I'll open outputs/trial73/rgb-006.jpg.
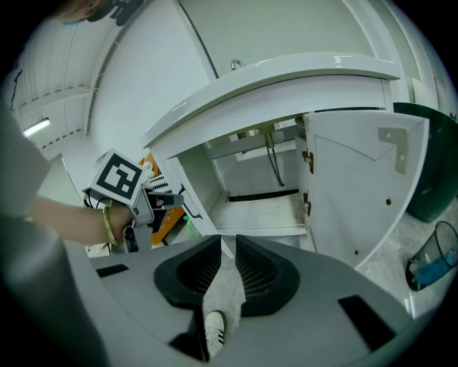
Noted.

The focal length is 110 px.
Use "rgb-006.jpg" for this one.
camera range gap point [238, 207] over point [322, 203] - 466 mm
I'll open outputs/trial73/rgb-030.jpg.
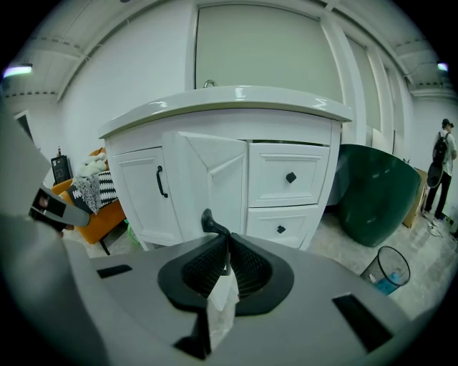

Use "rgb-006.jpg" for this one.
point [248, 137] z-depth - 716 mm
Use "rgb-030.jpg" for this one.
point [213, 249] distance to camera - 82 mm
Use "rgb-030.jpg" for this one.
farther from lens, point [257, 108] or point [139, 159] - point [139, 159]
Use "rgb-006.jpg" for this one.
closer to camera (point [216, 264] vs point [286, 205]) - point [216, 264]
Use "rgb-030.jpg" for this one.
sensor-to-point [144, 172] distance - 362 mm
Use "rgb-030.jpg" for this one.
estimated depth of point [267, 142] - 306 mm
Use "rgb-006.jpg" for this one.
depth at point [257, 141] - 710 mm
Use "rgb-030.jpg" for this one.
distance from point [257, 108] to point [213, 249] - 348 mm
